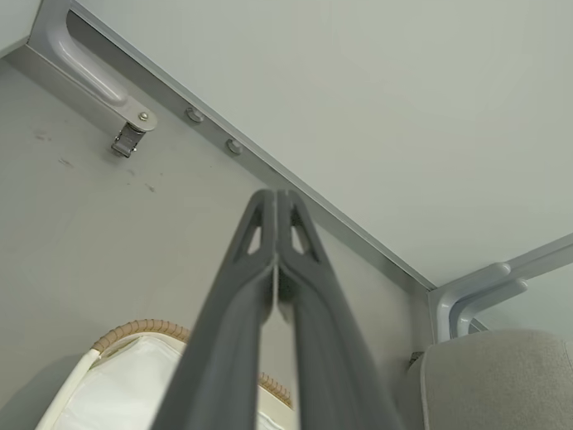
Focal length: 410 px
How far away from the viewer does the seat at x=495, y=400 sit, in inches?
About 22.9 inches.
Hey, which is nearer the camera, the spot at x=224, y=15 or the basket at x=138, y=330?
The basket at x=138, y=330.
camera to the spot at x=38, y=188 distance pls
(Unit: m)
About 0.514 meters.
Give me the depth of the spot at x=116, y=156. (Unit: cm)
About 62.1 centimeters.
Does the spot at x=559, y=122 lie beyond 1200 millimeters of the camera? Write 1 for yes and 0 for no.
0
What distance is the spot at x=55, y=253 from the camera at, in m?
About 0.495 meters.
